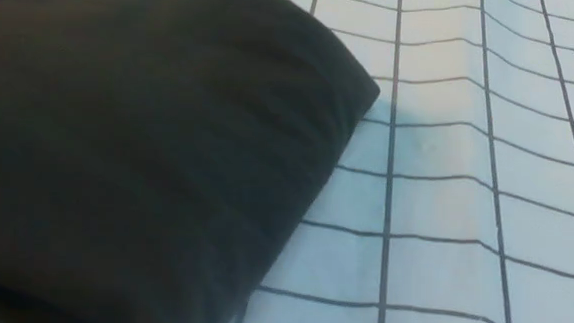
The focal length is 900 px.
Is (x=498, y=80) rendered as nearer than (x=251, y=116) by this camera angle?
No

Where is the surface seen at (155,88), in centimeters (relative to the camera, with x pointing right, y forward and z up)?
(-4.6, 32.7, 2.6)

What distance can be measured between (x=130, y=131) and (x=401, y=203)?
0.12 metres

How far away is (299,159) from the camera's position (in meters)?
0.33

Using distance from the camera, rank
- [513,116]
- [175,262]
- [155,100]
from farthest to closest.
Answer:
[513,116] → [155,100] → [175,262]

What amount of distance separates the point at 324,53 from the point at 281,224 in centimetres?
9.1

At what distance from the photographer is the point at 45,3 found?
369mm

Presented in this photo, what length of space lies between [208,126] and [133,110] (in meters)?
0.03

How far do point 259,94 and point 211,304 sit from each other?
96 mm

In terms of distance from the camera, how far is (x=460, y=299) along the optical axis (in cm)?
33.0

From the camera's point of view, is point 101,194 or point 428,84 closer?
point 101,194

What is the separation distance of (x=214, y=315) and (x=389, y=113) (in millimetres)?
179

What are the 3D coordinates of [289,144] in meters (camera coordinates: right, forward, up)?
(0.001, 0.331, 0.006)

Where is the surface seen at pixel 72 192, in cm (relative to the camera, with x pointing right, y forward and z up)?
(-6.2, 27.7, -0.9)

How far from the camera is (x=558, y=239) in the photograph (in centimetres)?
37.0

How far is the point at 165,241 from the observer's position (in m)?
0.27

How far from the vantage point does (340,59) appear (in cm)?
37.8

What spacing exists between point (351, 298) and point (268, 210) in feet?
0.15

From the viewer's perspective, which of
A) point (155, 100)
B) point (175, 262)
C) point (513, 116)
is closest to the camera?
point (175, 262)

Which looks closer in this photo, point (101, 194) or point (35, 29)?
point (101, 194)

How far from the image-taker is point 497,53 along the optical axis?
1.625 ft

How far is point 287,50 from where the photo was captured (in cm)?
36.4

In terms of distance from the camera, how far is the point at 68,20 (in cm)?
35.8
